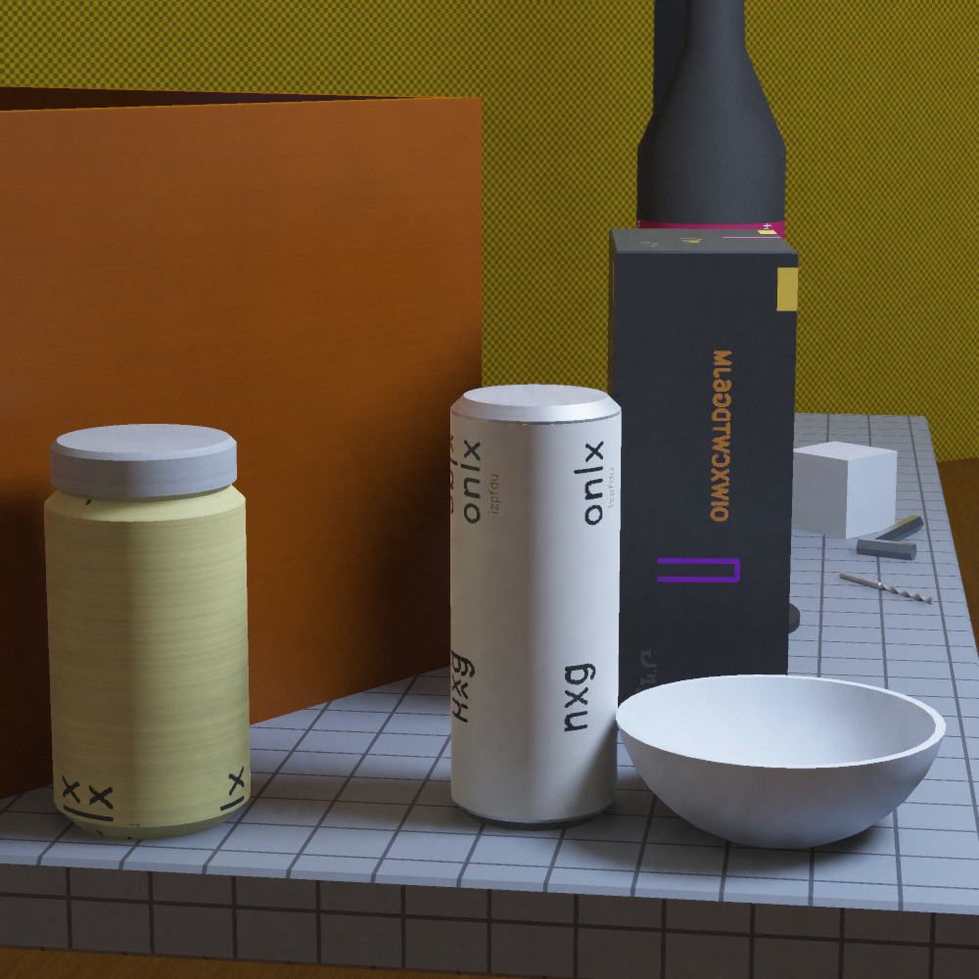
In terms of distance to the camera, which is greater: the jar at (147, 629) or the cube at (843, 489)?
cube
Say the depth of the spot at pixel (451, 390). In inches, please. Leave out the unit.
36.0
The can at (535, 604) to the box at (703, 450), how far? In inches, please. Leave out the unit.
5.1
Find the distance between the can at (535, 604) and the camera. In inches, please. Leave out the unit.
28.5
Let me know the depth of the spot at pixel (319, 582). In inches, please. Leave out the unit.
34.4
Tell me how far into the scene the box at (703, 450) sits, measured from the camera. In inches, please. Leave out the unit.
32.6
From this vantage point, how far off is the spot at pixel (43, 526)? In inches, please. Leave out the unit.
30.3
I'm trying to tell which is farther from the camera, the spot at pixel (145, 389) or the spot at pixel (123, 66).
spot at pixel (123, 66)
